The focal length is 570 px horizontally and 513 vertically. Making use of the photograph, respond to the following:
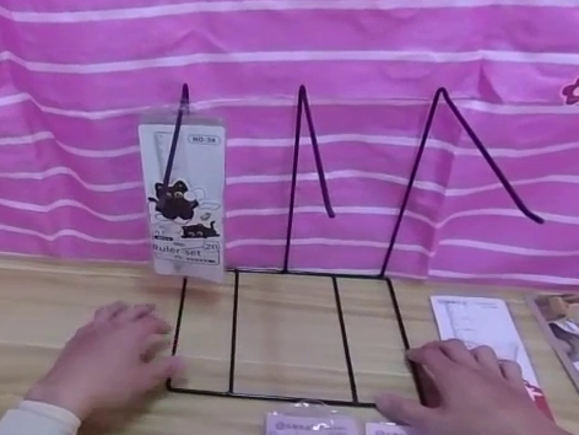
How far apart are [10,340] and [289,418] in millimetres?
356

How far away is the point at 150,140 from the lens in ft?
1.721

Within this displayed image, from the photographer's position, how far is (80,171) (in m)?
0.619

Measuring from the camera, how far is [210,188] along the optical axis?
55.9 centimetres

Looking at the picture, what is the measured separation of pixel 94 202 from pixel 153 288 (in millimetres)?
140

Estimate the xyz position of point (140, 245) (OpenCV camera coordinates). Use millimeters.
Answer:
(-187, 38, 698)

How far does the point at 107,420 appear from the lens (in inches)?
20.65

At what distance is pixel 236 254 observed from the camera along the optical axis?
2.383ft

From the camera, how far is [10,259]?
0.696m

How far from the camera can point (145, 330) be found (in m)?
0.544

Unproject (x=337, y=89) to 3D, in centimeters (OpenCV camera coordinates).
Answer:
(4.3, -13.7, 58.3)

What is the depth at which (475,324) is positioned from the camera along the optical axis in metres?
0.688

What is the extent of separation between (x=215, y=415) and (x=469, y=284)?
1.213 ft

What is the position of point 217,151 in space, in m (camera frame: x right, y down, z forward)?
(-0.069, -0.068, 0.535)

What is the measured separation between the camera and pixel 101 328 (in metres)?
0.512

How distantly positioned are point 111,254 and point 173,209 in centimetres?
18.4
